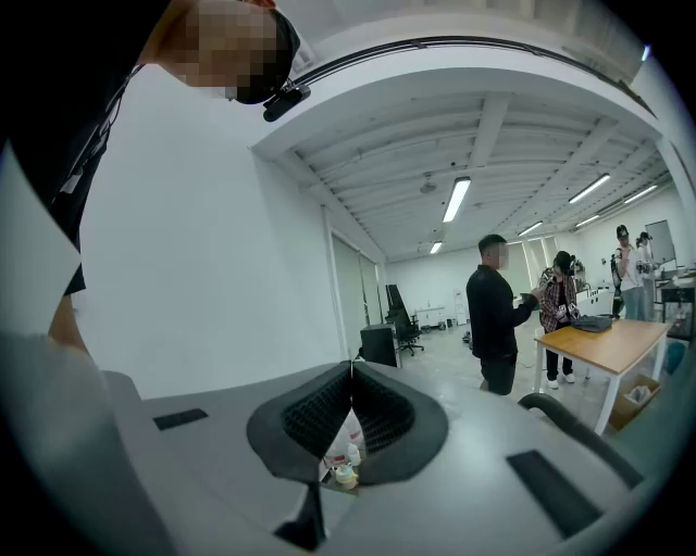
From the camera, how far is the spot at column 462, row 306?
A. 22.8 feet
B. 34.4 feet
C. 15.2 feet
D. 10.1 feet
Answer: C.
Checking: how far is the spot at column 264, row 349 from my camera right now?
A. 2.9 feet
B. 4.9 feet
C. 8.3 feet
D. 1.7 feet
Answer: A.
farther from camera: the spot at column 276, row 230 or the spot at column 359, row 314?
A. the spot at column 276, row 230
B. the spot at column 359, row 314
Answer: B.
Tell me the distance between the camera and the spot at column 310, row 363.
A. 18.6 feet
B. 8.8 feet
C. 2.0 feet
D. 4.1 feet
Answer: D.
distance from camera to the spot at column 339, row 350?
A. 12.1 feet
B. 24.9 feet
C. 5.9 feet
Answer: C.
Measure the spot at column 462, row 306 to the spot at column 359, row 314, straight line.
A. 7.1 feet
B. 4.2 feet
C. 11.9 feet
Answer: C.
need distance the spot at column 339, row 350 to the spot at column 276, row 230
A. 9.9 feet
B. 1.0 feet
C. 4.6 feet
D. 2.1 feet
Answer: C.
